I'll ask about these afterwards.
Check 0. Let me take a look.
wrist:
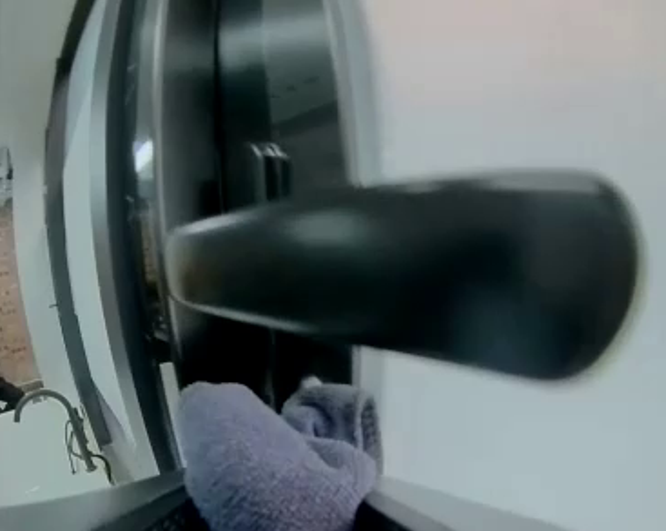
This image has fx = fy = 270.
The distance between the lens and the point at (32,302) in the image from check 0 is 144 cm.
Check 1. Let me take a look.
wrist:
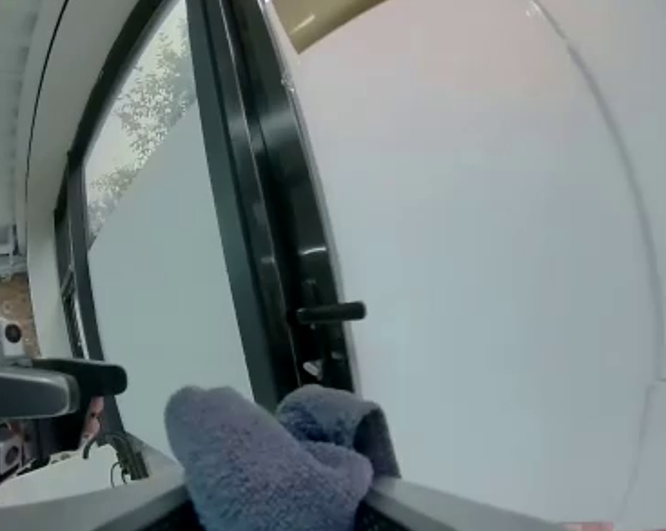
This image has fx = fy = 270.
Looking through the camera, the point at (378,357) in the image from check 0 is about 11 cm away.
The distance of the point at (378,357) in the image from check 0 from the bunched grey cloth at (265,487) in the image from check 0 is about 6 cm.
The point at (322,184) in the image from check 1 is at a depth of 45 cm.
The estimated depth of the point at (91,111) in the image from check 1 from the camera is 123 cm.
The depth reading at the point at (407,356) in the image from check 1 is 38 cm.
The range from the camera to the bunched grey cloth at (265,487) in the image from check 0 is 6 cm.
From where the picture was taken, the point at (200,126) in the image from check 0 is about 12 cm away.
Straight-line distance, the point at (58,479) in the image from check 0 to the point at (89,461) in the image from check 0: 62 cm.
